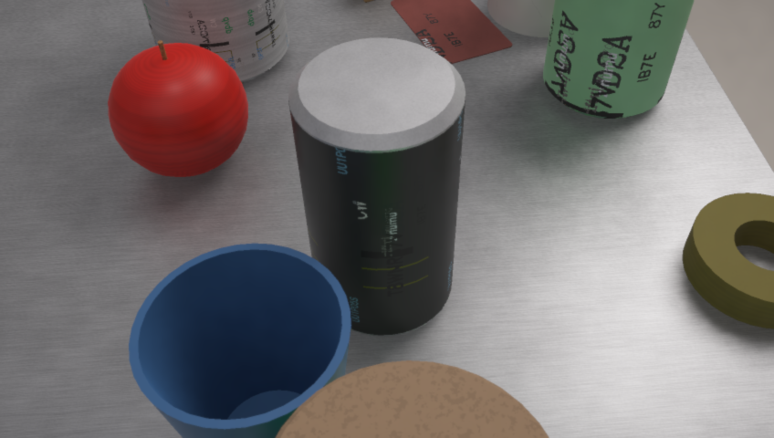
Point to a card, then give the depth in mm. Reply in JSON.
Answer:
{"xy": [452, 27], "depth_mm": 512}

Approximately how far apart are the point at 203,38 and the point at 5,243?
15.9cm

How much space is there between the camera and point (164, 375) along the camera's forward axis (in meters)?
0.260

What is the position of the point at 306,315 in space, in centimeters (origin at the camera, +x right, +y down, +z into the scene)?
(-3.1, 3.7, 28.3)

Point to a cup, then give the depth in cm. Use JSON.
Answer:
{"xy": [240, 340], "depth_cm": 29.6}

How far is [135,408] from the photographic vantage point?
12.63 inches

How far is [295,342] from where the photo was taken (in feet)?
0.976

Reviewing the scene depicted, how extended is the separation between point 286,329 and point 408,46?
121mm

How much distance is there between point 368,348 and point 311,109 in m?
0.125

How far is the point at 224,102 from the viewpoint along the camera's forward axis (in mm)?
383

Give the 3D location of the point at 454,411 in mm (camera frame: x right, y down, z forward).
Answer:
(19, 53, 205)

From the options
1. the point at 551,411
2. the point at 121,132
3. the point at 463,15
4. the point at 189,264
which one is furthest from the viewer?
the point at 463,15

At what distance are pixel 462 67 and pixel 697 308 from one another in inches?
8.51

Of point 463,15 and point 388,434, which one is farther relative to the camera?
point 463,15

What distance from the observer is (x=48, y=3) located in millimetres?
545

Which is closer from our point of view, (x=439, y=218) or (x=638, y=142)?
(x=439, y=218)

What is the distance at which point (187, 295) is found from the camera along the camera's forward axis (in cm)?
26.8

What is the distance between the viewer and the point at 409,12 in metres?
0.526

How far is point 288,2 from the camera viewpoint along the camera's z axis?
1.770 ft
